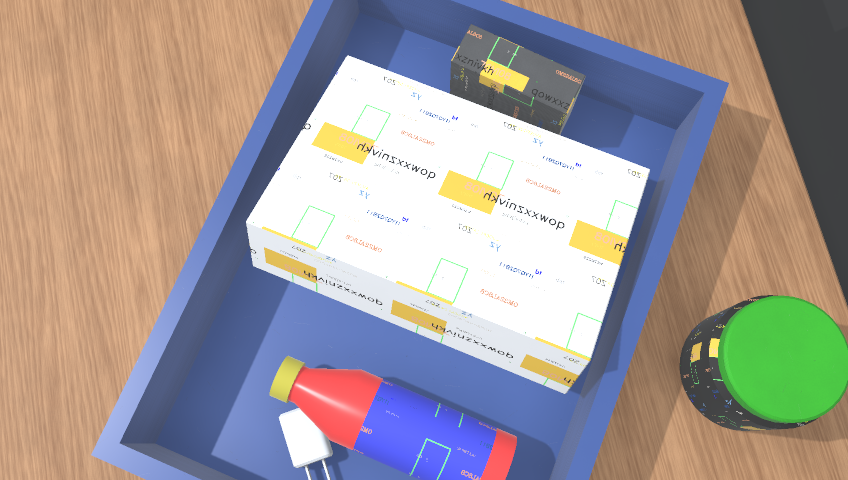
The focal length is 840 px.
The bottle at (x=395, y=424) is how far from the plug at (x=305, y=440)? Answer in a sentence.

The distance of the plug at (x=305, y=440) from the bottle at (x=395, y=424) is about 75 mm.

In this picture, how far from the camera is the spot at pixel (x=751, y=408)? Answer in a sentence.

The spot at pixel (x=751, y=408) has a depth from the camera of 526 mm.

Along the viewing direction, how far away is the plug at (x=305, y=440)? Answer in a sentence.

The estimated depth of the plug at (x=305, y=440) from the camera is 591 mm.

Which is closer to where the photo was taken from, the spot at pixel (x=588, y=144) or the bottle at (x=395, y=424)? Answer in a sentence.

Looking at the spot at pixel (x=588, y=144) and the bottle at (x=395, y=424), what sits nearer the lens is the bottle at (x=395, y=424).

What's the distance to the jar at (x=765, y=364) from the camera position? Answer in a sentence.

The jar at (x=765, y=364) appears at a camera distance of 529 mm.

what's the real distance the box at (x=451, y=222) to the spot at pixel (x=751, y=408)
Answer in a sentence.

The direct distance between the box at (x=451, y=222) and the spot at pixel (x=751, y=408) works out to 222 mm.

